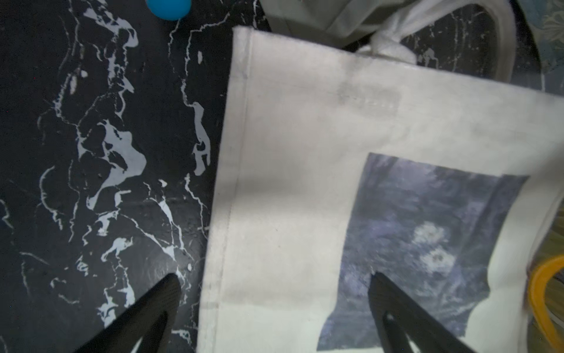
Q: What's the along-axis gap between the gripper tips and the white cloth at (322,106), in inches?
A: 3.0 in from the fingertips.
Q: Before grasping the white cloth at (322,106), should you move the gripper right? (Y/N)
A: Y
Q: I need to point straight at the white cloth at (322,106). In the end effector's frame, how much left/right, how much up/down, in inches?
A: The gripper should go 1.2 in to the right and 2.6 in up.
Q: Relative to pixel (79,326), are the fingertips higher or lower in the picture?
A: In the picture, the fingertips appear higher than pixel (79,326).
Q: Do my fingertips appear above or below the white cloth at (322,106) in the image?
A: The fingertips appear below the white cloth at (322,106) in the image.
